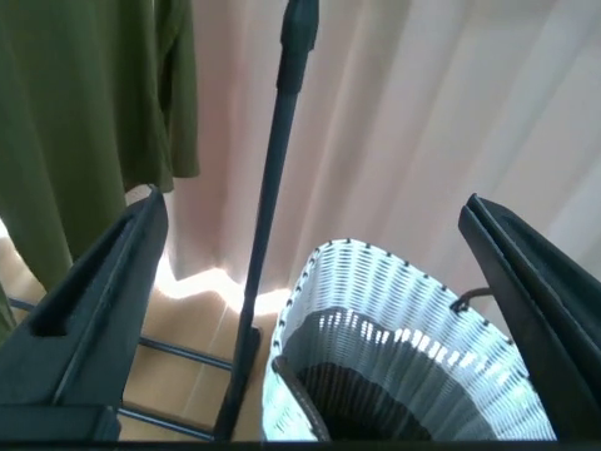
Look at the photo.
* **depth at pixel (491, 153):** 0.825m
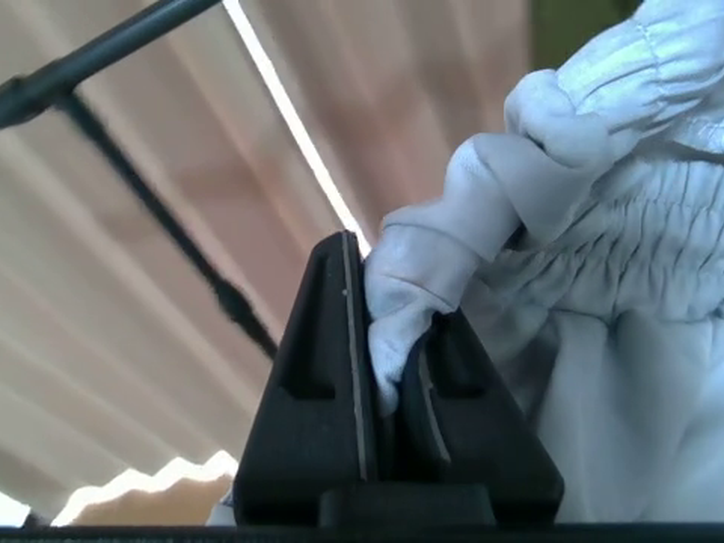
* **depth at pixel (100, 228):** 0.842m
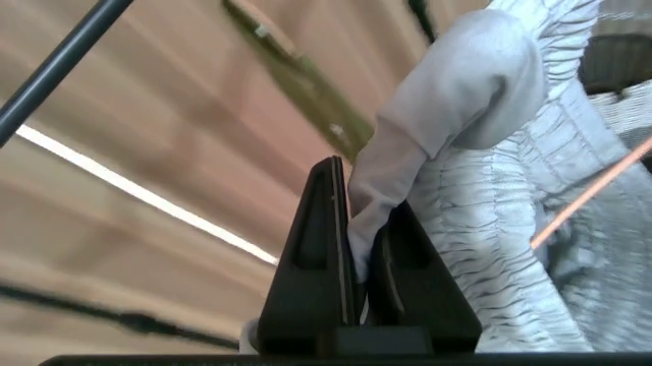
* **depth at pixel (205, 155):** 0.784m
